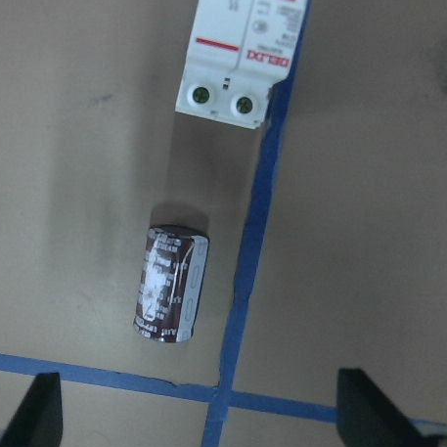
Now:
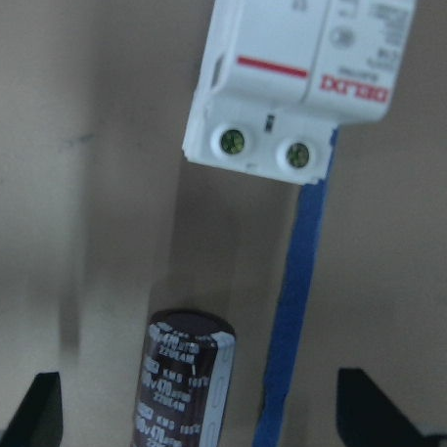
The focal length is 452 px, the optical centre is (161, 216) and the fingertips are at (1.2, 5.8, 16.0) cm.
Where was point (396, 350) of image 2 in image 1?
[334, 263]
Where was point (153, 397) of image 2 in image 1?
[149, 278]
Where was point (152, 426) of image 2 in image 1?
[148, 299]
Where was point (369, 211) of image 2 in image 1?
[313, 157]
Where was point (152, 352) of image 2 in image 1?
[149, 247]
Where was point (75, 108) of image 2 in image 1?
[100, 75]
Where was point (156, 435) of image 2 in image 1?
[150, 305]
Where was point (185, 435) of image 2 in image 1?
[170, 304]
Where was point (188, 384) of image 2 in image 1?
[173, 267]
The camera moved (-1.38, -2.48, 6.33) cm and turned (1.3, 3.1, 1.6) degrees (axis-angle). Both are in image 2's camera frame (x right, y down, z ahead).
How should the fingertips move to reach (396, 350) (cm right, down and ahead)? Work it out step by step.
In image 1: (334, 263)
Lens distortion: small
With the camera's turn undone = (334, 263) rotated by (-1.3, -3.1, -1.6) degrees = (308, 268)
Disparity in x = 308 - 396 = -88 px
Pixels from centre = 308 - 161 = 147 px
Depth = (focal length × move right - pixels from centre × move ahead) / disparity = (452 × (-1.38) - 147 × 6.33) / (-88) = (-623.76 - 930.51) / (-88) = -1554.27 / (-88) = 17.7 cm
Right of the camera = (x - centre x) × depth / focal length = (396 - 161) × 17.7 / 452 = 9.2 cm
Down from the camera = (y - centre y) × depth / focal length = (350 - 216) × 17.7 / 452 = 5.2 cm
From the fingertips = (right, down, depth) - fingertips = (9.2, 5.2, 17.7) - (1.2, 5.8, 16.0) = (8.0, -0.6, 1.7) cm
Between the fingers? no
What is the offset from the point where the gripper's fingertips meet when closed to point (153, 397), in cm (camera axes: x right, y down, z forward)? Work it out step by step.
In image 1: (149, 278)
Lens distortion: small
With the camera's turn undone = (149, 278) rotated by (-1.3, -3.1, -1.6) degrees = (126, 289)
Disparity in y = 289 - 397 = -108 px
Pixels from centre = 289 - 216 = 73 px
Depth = (focal length × move down - pixels from centre × move ahead) / disparity = (452 × (-2.48) - 73 × 6.33) / (-108) = (-1120.96 - 462.09) / (-108) = -1583.05 / (-108) = 14.7 cm
Right of the camera = (x - centre x) × depth / focal length = (153 - 161) × 14.7 / 452 = -0.3 cm
Down from the camera = (y - centre y) × depth / focal length = (397 - 216) × 14.7 / 452 = 5.9 cm
From the fingertips = (right, down, depth) - fingertips = (-0.3, 5.9, 14.7) - (1.2, 5.8, 16.0) = (-1.5, 0.1, -1.3) cm
Between the fingers? yes
